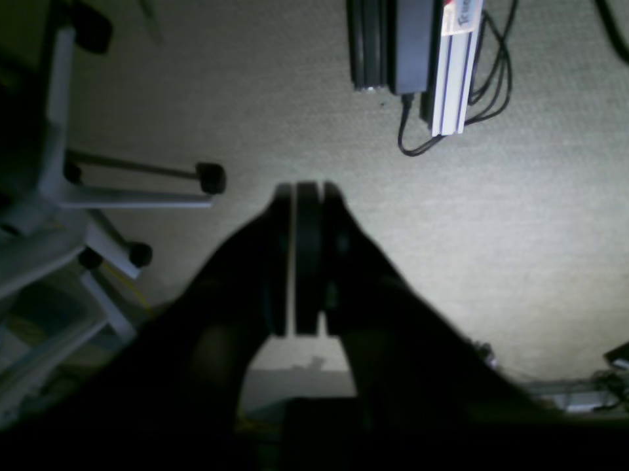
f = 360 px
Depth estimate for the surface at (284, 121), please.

32.1 in

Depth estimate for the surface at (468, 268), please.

42.5 in

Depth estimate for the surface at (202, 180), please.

35.3 in

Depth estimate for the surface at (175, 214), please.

39.9 in

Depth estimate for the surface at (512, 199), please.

35.7 in

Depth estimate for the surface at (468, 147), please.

32.5 in

